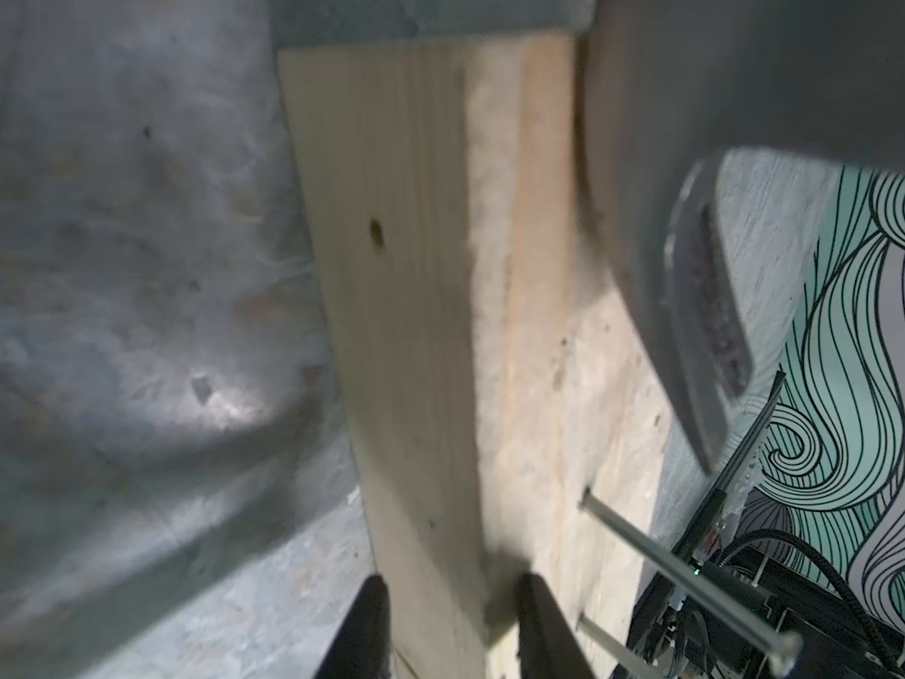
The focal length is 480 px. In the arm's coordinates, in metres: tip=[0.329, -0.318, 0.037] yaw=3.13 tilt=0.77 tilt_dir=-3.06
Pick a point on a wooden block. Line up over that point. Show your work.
Wooden block: at (500, 390)
Spot straight below the gripper: (451, 592)
Error right in the picture ≈ -0.002 m
Error up in the picture ≈ 0.049 m
Picture right, in the arm's axes = (cos(yaw), sin(yaw)) = (cos(3.13), sin(3.13)) = (-1.000, 0.012)
Picture up, in the arm's axes = (-sin(yaw), cos(yaw)) = (-0.012, -1.000)
Move = error right × picture right + error up × picture up = -0.002 × (-1.000, 0.012) + 0.049 × (-0.012, -1.000) = (0.001, -0.049) m
Target = tip + move = (0.329, -0.318) + (0.001, -0.049) = (0.330, -0.367) m
Distance to move = √(0.001² + (-0.049)²) = 0.049 m
Lined up to begin with (within 0.02 m)? 0.049 ≥ 0.02, so no
